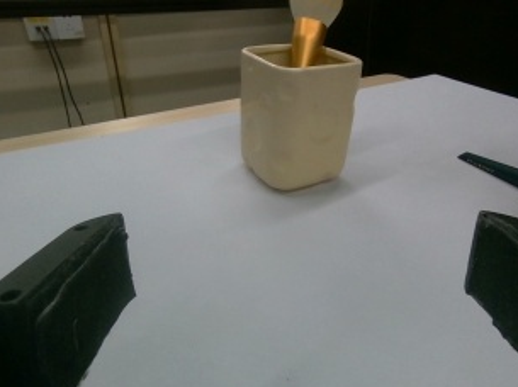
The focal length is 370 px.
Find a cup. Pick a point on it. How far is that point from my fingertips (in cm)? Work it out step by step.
Where the fingertips would meet: pixel (293, 228), depth ≈ 11.4 cm
Cup: pixel (298, 116), depth ≈ 28.2 cm
Forward = object depth - fingertip depth = 28.2 - 11.4 = 16.8 cm
Right of the fingertips ≈ 1.8 cm
Down from the fingertips ≈ -7.4 cm
Straight-line distance = √(forward² + right² + down²) = √(16.8² + 1.8² + (-7.4)²) = 18.4 cm
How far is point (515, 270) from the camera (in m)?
0.07
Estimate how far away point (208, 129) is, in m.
0.44
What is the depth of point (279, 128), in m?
0.29
